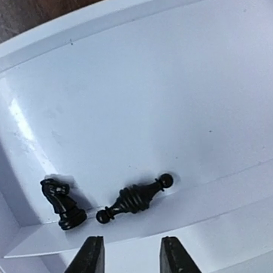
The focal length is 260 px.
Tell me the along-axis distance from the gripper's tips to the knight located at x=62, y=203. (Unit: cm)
4.2 cm

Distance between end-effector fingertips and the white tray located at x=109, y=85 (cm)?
7.9 cm

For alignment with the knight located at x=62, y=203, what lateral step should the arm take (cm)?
Left: 3.9 cm

